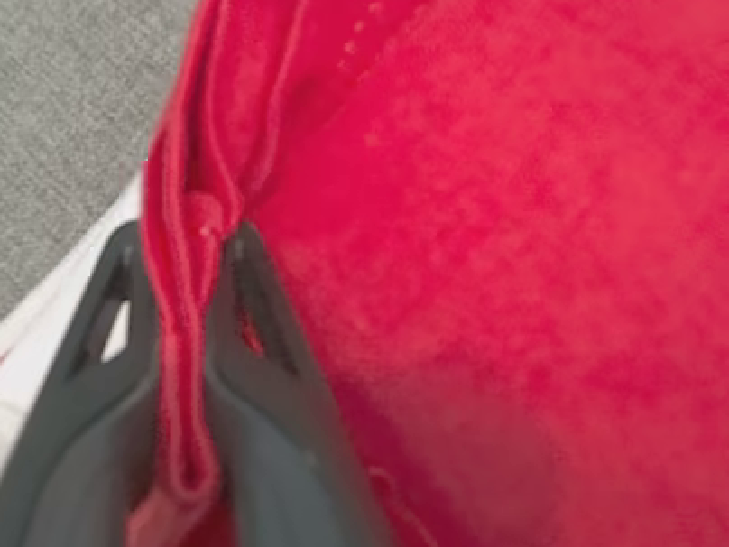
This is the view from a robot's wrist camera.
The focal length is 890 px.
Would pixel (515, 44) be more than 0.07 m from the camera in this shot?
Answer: Yes
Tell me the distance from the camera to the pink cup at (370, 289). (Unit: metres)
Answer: No pink cup in view
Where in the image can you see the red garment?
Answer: (618, 248)
